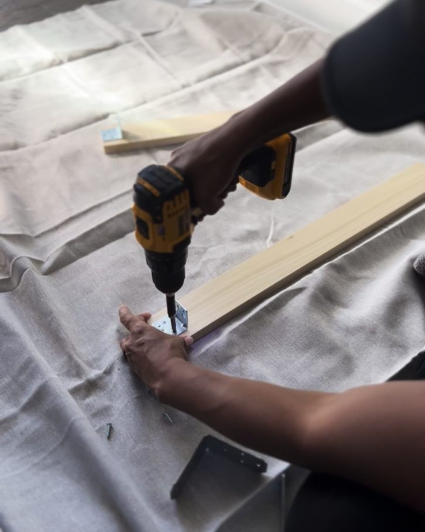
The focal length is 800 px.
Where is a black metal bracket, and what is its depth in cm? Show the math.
Position in the image: (222, 450)
Endpoints: (172, 486), (263, 460)
Apparent size = sqrt((263 - 172)^2 + (486 - 460)^2) = 95 px
Real size ≈ 10.1 cm
Depth = focal length * real size / apparent size = 800 * 10.1 / 95 = 85.1 cm
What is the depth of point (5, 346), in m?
0.97
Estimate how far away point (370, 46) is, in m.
0.62
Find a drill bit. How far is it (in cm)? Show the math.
Position in the image: (171, 310)
Endpoints: (169, 293), (175, 334)
Apparent size = sqrt((175 - 169)^2 + (334 - 293)^2) = 41 px
Real size ≈ 4.8 cm
Depth = focal length * real size / apparent size = 800 * 4.8 / 41 = 93.7 cm
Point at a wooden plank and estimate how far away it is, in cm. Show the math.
Position in the image: (165, 131)
Endpoints: (103, 145), (235, 111)
Apparent size = sqrt((235 - 103)^2 + (145 - 111)^2) = 136 px
Real size ≈ 22.3 cm
Depth = focal length * real size / apparent size = 800 * 22.3 / 136 = 131.2 cm
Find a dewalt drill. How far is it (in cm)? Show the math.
Position in the image: (181, 212)
Endpoints: (143, 247), (294, 136)
Apparent size = sqrt((294 - 143)^2 + (247 - 136)^2) = 187 px
Real size ≈ 19.5 cm
Depth = focal length * real size / apparent size = 800 * 19.5 / 187 = 83.4 cm
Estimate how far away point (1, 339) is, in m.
0.98
